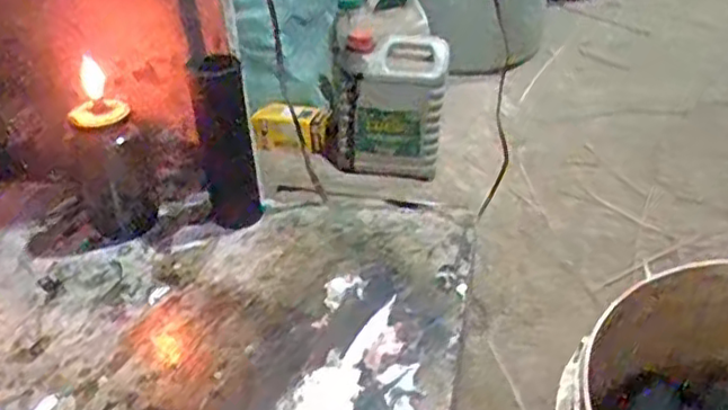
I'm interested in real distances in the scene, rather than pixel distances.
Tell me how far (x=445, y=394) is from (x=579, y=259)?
79.0 cm

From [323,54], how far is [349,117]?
0.23 metres

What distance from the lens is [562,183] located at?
134.7 cm

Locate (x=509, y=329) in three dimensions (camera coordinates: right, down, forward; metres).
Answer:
(0.239, 0.204, 1.210)

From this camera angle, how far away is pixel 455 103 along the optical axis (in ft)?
4.73

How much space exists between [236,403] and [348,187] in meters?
0.68

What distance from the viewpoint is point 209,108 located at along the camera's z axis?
0.76 metres

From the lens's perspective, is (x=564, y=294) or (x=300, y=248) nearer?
(x=300, y=248)

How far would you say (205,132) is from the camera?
0.78m

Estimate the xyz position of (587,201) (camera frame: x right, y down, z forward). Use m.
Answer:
(0.410, -0.007, 1.352)

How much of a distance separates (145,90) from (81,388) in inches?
12.31

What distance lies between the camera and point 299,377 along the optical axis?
1.978ft

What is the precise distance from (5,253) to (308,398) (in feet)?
1.25

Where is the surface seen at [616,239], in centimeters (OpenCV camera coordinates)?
(45.0, 6.1, 131.2)

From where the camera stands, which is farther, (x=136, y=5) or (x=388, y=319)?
(x=136, y=5)

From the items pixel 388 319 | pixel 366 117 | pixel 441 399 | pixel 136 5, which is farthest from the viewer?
pixel 366 117

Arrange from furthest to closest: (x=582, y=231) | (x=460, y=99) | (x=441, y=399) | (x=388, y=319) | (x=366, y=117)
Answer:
(x=460, y=99)
(x=582, y=231)
(x=366, y=117)
(x=388, y=319)
(x=441, y=399)

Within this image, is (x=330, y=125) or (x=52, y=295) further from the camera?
(x=330, y=125)

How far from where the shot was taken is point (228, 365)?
61.5cm

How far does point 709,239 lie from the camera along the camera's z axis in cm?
133.5

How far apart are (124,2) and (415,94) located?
20.49 inches

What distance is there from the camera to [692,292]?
739mm

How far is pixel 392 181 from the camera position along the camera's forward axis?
1241 millimetres
